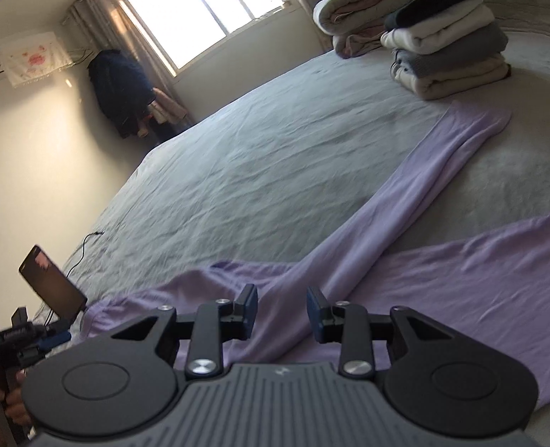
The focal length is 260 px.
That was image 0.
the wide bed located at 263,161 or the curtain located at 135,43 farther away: The curtain
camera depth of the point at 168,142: 1702 millimeters
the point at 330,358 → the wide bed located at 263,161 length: 374 millimeters
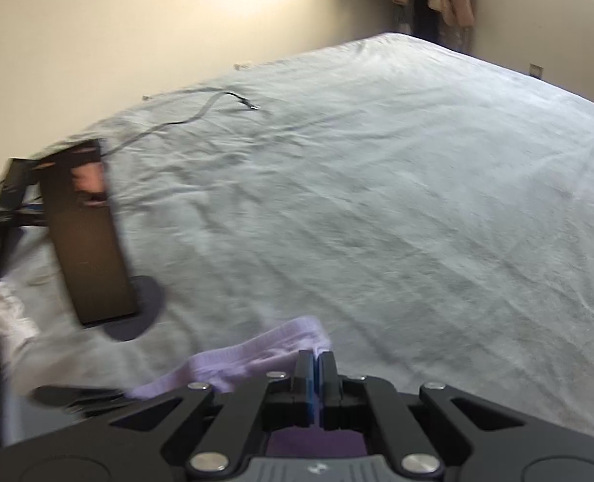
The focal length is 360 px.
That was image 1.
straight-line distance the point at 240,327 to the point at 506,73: 1264 millimeters
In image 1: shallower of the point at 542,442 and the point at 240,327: The point at 542,442
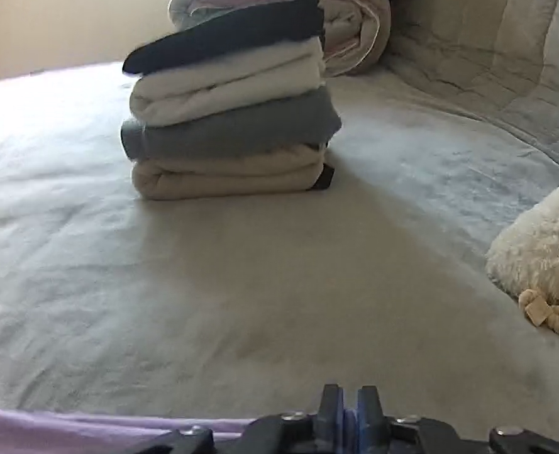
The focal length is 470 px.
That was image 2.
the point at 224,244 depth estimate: 363 millimeters
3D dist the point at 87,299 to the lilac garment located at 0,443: 127 millimeters
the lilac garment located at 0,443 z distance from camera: 186 millimeters
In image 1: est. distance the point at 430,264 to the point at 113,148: 676 millimeters
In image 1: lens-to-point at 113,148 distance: 696 millimeters
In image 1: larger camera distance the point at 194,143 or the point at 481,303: The point at 194,143
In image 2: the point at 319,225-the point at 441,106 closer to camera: The point at 319,225
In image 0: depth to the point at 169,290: 314 millimeters
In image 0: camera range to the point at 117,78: 1884 millimeters
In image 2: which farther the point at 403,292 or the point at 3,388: The point at 403,292
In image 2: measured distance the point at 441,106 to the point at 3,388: 709 millimeters
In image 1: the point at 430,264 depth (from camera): 362 millimeters
